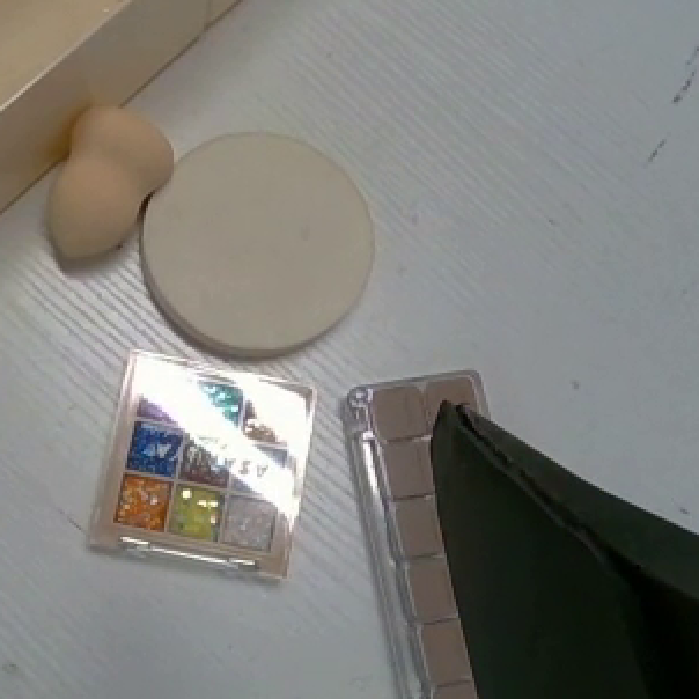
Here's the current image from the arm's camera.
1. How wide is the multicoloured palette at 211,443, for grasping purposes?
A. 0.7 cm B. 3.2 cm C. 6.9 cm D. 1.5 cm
C
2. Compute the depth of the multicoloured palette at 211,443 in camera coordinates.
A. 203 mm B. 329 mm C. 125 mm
B
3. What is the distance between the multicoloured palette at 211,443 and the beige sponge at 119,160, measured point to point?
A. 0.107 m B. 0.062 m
A
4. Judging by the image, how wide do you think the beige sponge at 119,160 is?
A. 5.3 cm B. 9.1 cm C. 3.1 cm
C
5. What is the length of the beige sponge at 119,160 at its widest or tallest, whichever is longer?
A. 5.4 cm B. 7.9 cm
A
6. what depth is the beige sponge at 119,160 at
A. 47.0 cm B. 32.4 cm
B
